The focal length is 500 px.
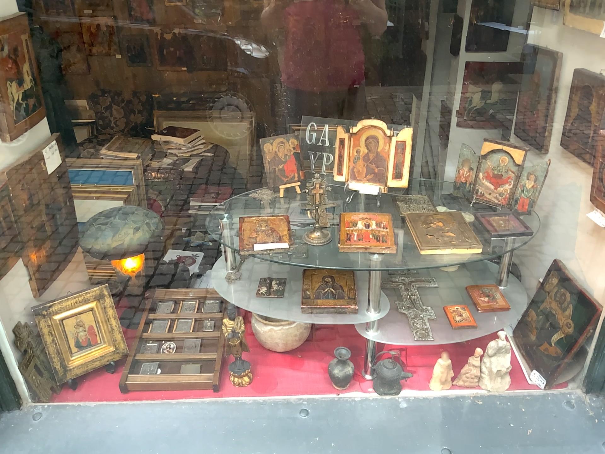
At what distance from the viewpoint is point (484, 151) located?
4.34 ft

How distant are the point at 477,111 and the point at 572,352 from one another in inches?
29.0

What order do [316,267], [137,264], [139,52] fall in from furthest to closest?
[137,264], [316,267], [139,52]

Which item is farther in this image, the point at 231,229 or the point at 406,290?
the point at 406,290

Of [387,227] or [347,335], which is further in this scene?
[347,335]

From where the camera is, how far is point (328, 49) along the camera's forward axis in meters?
0.89

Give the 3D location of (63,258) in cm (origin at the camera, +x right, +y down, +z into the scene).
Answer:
(-68, 9, 147)

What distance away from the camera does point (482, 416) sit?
1227 millimetres

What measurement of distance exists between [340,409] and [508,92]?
0.82 metres

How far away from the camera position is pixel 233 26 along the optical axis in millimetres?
871

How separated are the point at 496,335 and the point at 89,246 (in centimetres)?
116

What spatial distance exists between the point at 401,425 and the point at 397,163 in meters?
0.63

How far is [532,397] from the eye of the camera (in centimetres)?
127

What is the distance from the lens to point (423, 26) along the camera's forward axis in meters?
0.87

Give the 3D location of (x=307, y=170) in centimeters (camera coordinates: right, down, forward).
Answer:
(2, -12, 103)

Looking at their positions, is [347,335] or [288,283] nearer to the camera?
[288,283]

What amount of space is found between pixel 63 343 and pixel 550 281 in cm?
134

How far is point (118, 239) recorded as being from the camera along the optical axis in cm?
143

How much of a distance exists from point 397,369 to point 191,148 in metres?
0.83

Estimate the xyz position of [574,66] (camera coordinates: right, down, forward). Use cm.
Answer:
(71, -41, 129)

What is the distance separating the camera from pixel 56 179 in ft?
4.50

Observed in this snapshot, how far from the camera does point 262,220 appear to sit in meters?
1.32

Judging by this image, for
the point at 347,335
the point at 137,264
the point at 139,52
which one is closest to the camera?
the point at 139,52
